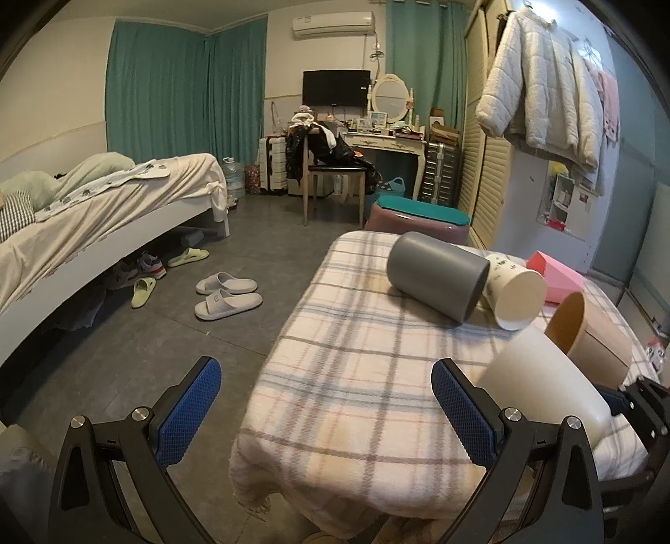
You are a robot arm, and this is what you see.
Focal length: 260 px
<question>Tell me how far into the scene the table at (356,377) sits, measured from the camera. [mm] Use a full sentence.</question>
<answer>Looking through the camera, the table at (356,377) is about 191 millimeters away.</answer>
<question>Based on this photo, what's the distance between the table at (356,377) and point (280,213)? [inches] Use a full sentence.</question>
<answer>distance from the table at (356,377) to point (280,213) is roughly 83.3 inches</answer>
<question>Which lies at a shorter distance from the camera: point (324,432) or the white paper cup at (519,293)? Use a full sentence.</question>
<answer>Looking at point (324,432) and the white paper cup at (519,293), the camera sits closer to point (324,432).</answer>
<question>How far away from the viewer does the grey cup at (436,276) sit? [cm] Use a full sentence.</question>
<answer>The grey cup at (436,276) appears at a camera distance of 23.2 centimeters.</answer>
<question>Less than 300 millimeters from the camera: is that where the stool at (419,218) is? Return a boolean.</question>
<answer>False</answer>
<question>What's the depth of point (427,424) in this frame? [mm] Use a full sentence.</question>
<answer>Point (427,424) is at a depth of 152 millimeters.</answer>
